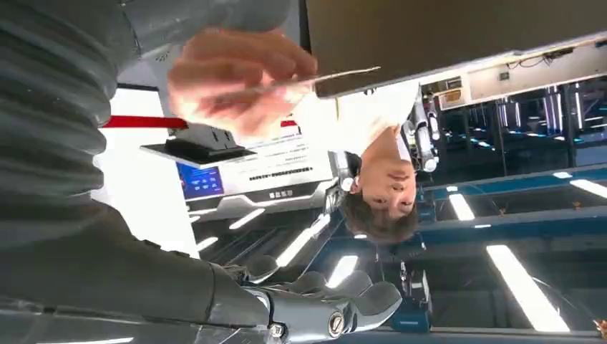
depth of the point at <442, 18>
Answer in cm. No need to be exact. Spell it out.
twenty-one centimetres

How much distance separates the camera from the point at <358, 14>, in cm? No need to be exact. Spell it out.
twenty-three centimetres

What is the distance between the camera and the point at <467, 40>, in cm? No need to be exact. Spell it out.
twenty centimetres

